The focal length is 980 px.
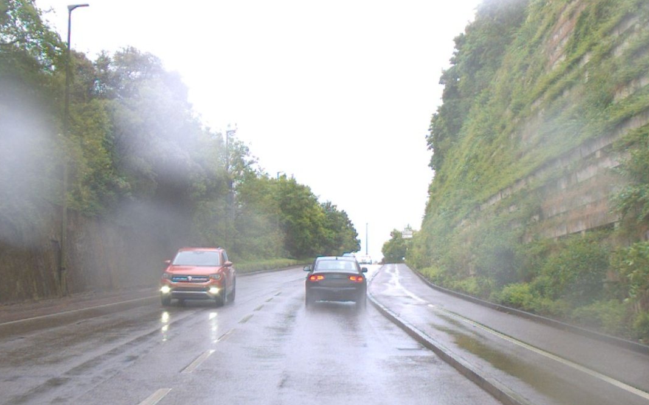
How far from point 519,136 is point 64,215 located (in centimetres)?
1671

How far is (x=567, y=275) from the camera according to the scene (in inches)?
747

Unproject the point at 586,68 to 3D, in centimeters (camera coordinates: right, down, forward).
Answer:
(716, -350, 2688)

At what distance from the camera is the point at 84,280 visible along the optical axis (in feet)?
97.5

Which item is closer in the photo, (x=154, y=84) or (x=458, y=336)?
(x=458, y=336)

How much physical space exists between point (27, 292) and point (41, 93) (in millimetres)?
5760

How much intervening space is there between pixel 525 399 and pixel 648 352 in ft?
15.0

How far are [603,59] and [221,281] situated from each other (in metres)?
11.8

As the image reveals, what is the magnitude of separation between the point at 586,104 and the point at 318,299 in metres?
8.69

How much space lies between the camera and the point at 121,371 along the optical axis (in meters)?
12.7

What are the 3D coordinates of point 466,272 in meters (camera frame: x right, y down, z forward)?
(4.88, 2.30, 33.74)

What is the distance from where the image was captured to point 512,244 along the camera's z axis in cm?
2601

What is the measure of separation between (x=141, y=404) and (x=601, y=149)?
1520 centimetres

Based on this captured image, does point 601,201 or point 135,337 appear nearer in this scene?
point 135,337

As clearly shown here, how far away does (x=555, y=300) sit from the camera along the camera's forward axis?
21.3 metres

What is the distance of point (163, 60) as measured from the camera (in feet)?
122

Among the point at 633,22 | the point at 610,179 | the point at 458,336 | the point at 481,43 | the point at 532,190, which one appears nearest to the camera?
the point at 458,336

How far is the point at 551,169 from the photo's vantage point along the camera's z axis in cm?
2579

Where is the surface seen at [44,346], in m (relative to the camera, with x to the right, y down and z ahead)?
(-4.40, 2.17, 15.48)

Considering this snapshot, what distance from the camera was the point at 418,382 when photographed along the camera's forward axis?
12030 millimetres

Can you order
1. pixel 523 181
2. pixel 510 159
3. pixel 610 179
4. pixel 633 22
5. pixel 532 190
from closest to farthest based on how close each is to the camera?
pixel 610 179
pixel 633 22
pixel 532 190
pixel 523 181
pixel 510 159

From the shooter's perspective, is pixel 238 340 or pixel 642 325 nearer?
pixel 642 325

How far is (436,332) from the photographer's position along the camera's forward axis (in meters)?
18.2
